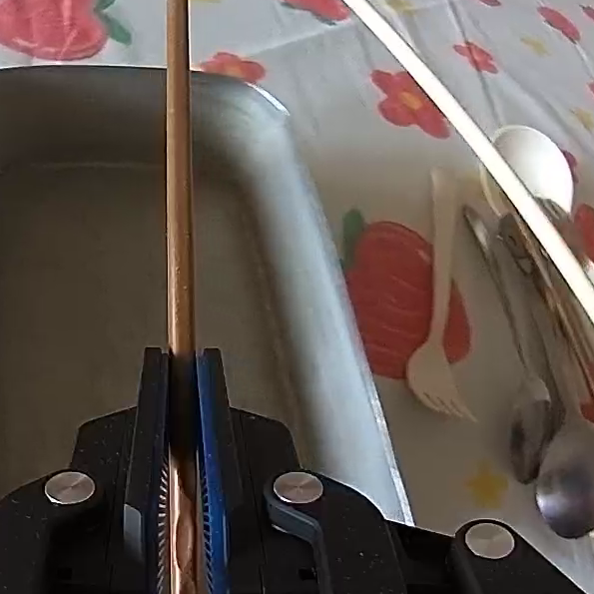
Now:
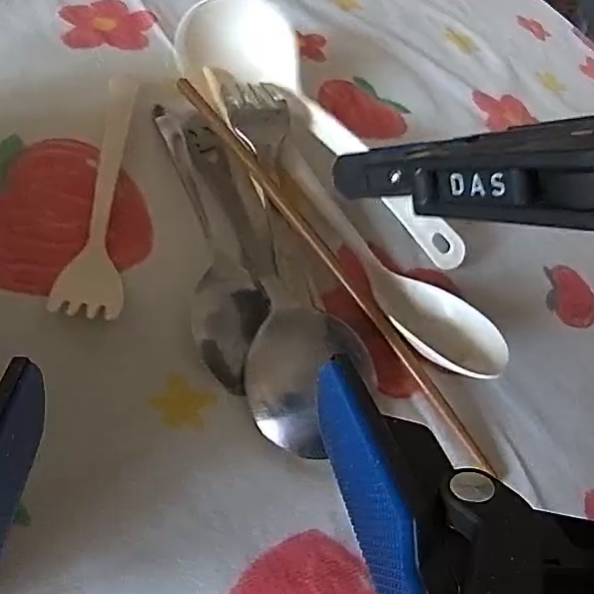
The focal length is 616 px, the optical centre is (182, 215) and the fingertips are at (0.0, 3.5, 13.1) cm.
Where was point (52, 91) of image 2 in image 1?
[378, 166]
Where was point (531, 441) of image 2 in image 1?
out of view
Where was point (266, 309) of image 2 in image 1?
[561, 419]
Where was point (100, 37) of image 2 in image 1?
[410, 115]
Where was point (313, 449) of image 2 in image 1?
[570, 531]
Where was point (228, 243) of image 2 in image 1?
[528, 355]
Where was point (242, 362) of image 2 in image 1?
[538, 459]
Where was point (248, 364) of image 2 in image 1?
[542, 462]
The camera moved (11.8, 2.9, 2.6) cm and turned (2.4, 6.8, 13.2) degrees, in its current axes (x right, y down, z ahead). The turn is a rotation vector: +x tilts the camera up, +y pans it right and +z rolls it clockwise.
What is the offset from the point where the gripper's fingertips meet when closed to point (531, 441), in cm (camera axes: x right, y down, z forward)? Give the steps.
Same point in image 1: out of view, so can't triangulate
Estimated depth ≈ 19.2 cm
Right of the camera ≈ 13.0 cm
Down from the camera ≈ 8.5 cm
From the fingertips = (right, down, depth) - fingertips = (13.0, 8.5, 19.2) - (0.0, 3.5, 13.1) = (13.0, 5.0, 6.1) cm
Would the fingertips close on that exact spot? no
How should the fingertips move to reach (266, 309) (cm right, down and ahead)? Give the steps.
Same point in image 1: (561, 419)
Lens distortion: too large to triangulate
Estimated depth ≈ 20.0 cm
Right of the camera = (x - centre x) · depth / focal length = (266 - 182) · 20.0 / 616 = 2.7 cm
Down from the camera = (y - centre y) · depth / focal length = (309 - 215) · 20.0 / 616 = 3.1 cm
From the fingertips = (right, down, depth) - fingertips = (2.7, 3.1, 20.0) - (0.0, 3.5, 13.1) = (2.7, -0.4, 6.9) cm
Would the fingertips close on that exact spot? no
